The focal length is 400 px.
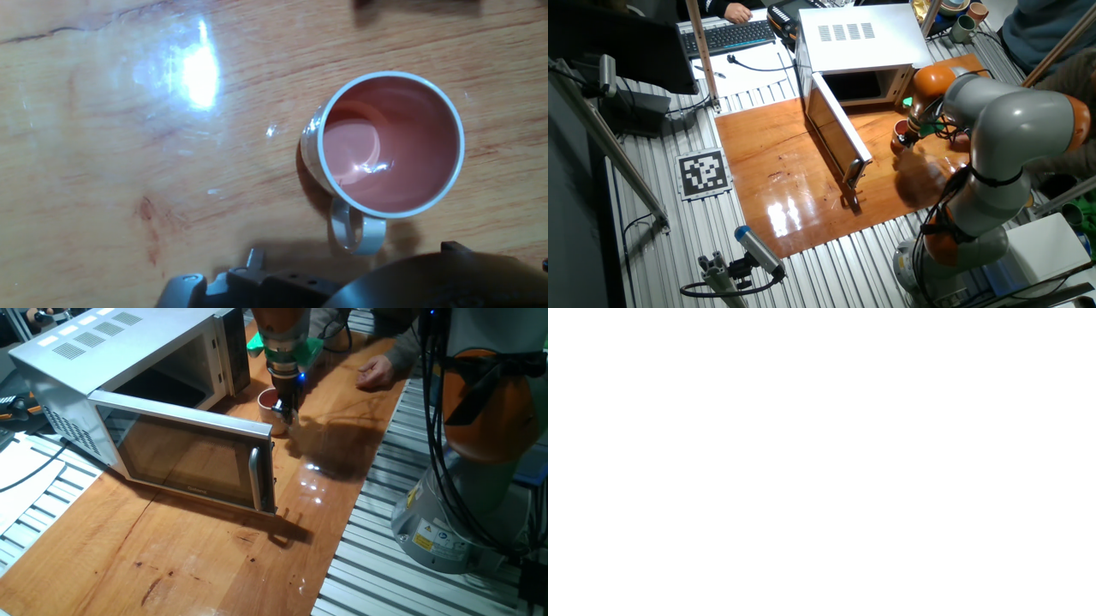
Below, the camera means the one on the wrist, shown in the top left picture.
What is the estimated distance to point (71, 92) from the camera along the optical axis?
11.57 inches

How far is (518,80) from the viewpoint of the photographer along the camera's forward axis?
342mm

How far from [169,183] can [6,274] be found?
129 mm

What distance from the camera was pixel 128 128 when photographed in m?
0.299

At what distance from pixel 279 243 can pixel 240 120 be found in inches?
3.95

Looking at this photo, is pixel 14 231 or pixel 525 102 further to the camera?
pixel 525 102

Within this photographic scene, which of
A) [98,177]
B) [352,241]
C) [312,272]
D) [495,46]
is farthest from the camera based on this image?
[495,46]

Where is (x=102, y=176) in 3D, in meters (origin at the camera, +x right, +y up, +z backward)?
(-0.125, -0.017, -0.297)

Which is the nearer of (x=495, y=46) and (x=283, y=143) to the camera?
(x=283, y=143)

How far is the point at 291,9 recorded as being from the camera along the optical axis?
0.316 m

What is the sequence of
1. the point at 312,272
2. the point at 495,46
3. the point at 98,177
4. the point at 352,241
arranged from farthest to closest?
the point at 495,46, the point at 312,272, the point at 98,177, the point at 352,241

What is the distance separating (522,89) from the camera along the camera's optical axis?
1.123ft

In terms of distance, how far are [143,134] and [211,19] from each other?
0.101 metres

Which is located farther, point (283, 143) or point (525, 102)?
point (525, 102)

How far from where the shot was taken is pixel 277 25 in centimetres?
31.4

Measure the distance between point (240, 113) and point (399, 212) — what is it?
0.480ft

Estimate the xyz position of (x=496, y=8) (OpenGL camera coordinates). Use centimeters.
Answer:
(18.8, 12.3, -33.9)

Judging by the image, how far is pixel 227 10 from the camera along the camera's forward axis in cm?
30.9

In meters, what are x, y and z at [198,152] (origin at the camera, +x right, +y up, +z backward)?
(-0.057, 0.001, -0.306)

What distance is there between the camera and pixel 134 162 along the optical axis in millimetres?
300

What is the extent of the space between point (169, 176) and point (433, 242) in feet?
0.719

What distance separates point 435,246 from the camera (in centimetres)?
33.2

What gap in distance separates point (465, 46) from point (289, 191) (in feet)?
0.627
